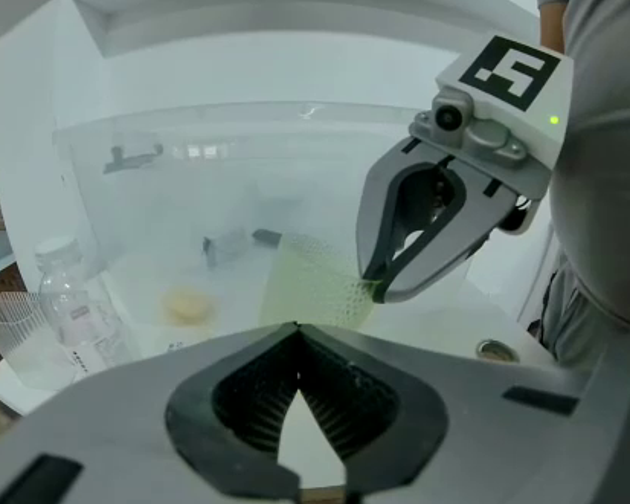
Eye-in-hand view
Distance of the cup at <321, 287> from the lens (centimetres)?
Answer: 13.2cm
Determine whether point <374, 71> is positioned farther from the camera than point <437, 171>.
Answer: yes
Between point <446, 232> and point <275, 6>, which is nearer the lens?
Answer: point <446, 232>
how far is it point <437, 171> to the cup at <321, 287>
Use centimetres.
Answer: 10.8cm
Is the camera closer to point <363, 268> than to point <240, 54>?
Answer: yes
